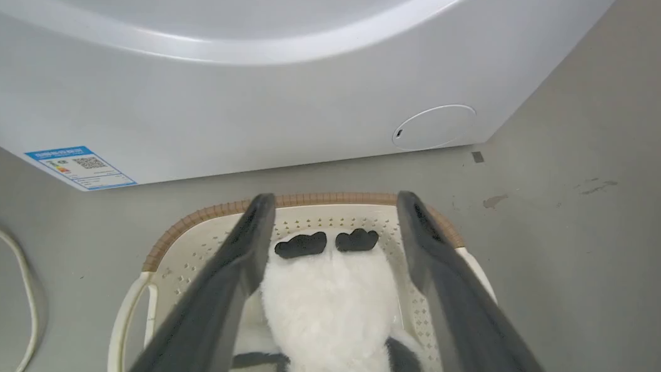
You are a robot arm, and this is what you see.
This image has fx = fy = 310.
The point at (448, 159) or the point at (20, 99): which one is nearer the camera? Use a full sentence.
The point at (448, 159) and the point at (20, 99) differ in depth, and the closer of them is the point at (20, 99).
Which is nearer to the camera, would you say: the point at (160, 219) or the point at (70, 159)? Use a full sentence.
Of the point at (160, 219) and the point at (70, 159), the one in front from the camera's view is the point at (70, 159).
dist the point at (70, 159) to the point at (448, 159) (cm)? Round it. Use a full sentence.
Measured in 3D, the distance from the point at (70, 159) to the point at (448, 159) is 52 cm.
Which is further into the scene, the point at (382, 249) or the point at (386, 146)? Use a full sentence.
From the camera's viewpoint, the farther of the point at (382, 249) and the point at (386, 146) is the point at (386, 146).
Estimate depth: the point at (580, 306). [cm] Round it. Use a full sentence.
The camera sees the point at (580, 306) at a depth of 41 cm.
